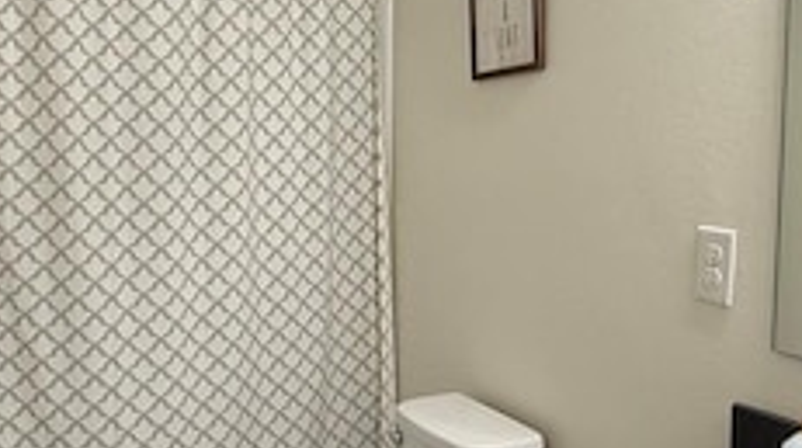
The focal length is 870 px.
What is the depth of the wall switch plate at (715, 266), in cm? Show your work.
Edges: (716, 225), (713, 305)
True size: about 12.5 cm
Apparent size = sqrt((716 - 713)^2 + (305 - 225)^2) = 80 px
Depth = focal length * true size / apparent size = 870 * 12.5 / 80 = 135.9 cm
